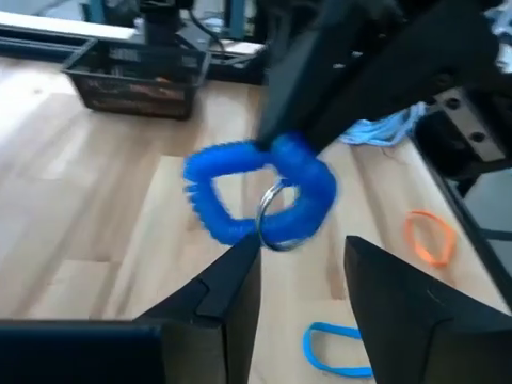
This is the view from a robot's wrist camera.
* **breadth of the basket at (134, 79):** 153 mm.
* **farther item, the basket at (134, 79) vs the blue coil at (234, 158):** The basket.
